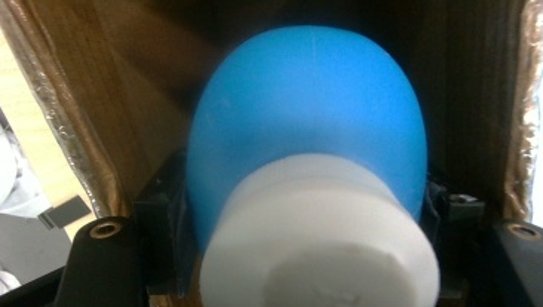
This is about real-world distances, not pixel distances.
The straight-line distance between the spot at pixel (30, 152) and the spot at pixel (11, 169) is 38 inches.
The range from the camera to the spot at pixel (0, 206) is 42 inches.
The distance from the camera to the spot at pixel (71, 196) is 12 inches.
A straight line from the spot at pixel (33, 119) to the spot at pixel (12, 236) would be 48 inches long.
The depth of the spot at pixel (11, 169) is 39 inches.
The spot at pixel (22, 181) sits 40 inches from the camera.
